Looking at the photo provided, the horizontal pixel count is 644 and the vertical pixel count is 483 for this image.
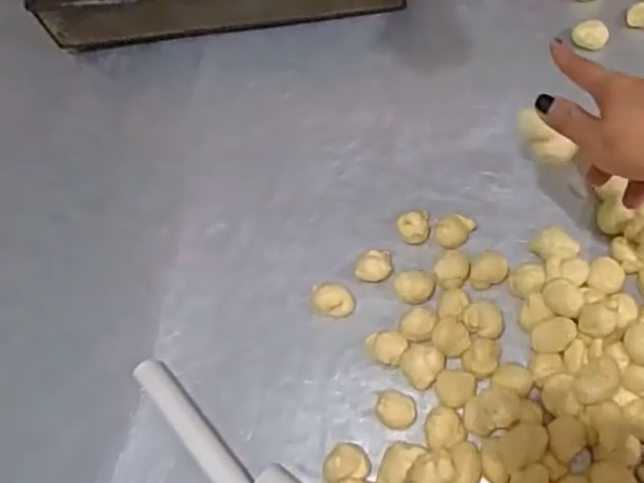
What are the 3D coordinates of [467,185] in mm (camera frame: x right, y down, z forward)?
(132, -51, 569)

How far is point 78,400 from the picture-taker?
557mm

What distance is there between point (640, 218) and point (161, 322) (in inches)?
15.47

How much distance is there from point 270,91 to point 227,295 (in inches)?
8.32

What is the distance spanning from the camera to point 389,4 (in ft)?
2.169

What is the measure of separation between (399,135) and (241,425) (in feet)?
0.920

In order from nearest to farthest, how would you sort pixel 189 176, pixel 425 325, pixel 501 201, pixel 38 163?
pixel 425 325 < pixel 501 201 < pixel 189 176 < pixel 38 163

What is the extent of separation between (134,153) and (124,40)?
0.402 ft

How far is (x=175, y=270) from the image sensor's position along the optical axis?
59.5 centimetres

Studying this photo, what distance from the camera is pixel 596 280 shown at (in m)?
0.485

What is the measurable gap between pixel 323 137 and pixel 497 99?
16.7 cm

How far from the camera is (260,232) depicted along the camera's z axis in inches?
23.33

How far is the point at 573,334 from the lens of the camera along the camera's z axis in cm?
46.4

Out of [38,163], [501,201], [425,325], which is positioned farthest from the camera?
[38,163]

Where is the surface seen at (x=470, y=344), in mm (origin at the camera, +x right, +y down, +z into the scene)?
(115, 76, 489)

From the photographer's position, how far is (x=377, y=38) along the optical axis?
66.4 cm

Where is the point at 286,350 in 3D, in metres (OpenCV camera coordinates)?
(-0.021, 0.085, 0.546)

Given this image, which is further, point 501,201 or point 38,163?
point 38,163

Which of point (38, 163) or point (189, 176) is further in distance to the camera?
point (38, 163)

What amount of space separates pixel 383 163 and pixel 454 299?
154 millimetres

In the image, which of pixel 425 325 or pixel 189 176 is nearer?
pixel 425 325

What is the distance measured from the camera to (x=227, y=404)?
536mm

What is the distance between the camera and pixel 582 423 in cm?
43.6
